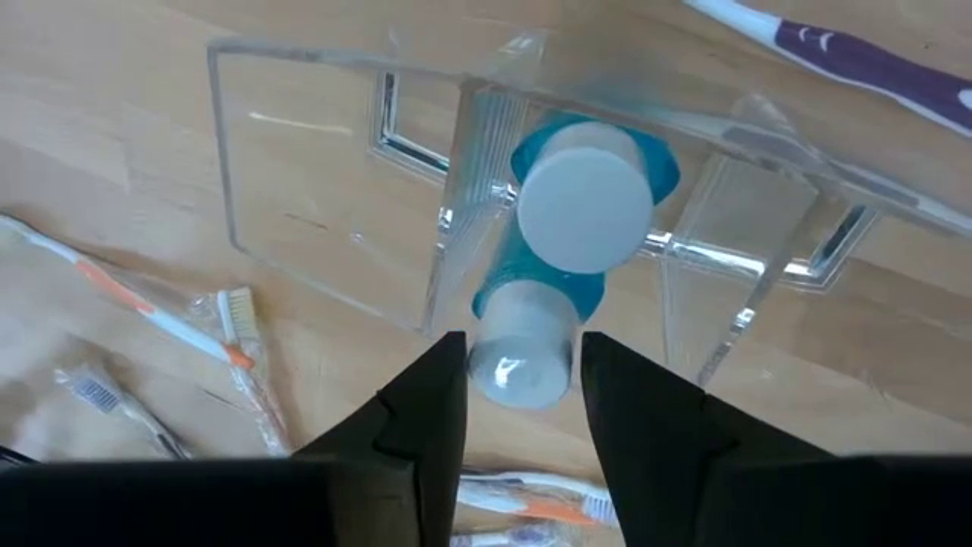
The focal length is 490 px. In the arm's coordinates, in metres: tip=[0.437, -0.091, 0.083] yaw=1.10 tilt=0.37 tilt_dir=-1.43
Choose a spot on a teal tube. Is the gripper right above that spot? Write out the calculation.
Teal tube: at (523, 289)
Where the gripper would land: (531, 354)
Offset right in the picture ≈ -0.003 m
Offset up in the picture ≈ 0.017 m
Picture right, in the arm's axes = (cos(yaw), sin(yaw)) = (cos(1.10), sin(1.10)) = (0.454, 0.891)
Picture up, in the arm's axes = (-sin(yaw), cos(yaw)) = (-0.891, 0.454)
Move = offset right · picture right + offset up · picture up = -0.003 · (0.454, 0.891) + 0.017 · (-0.891, 0.454) = (-0.017, 0.005) m
Goal = tip + move = (0.437, -0.091) + (-0.017, 0.005) = (0.420, -0.086) m
Length of the move = √((-0.017)² + 0.005²) = 0.018 m
Lined up (within 0.02 m)? 0.018 < 0.02, so yes
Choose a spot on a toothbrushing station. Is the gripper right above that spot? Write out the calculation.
Toothbrushing station: at (312, 181)
Where the gripper would land: (531, 354)
Offset right in the picture ≈ -0.114 m
Offset up in the picture ≈ -0.005 m, after correcting for the viewing angle (in raw pixels, the point is above the landing spot)
Picture right, in the arm's axes = (cos(yaw), sin(yaw)) = (cos(1.10), sin(1.10)) = (0.454, 0.891)
Picture up, in the arm's axes = (-sin(yaw), cos(yaw)) = (-0.891, 0.454)
Move = offset right · picture right + offset up · picture up = -0.114 · (0.454, 0.891) + (-0.005) · (-0.891, 0.454) = (-0.047, -0.104) m
Goal = tip + move = (0.437, -0.091) + (-0.047, -0.104) = (0.390, -0.195) m
Length of the move = √((-0.047)² + (-0.104)²) = 0.114 m
Lined up (within 0.02 m)? 0.114 ≥ 0.02, so no
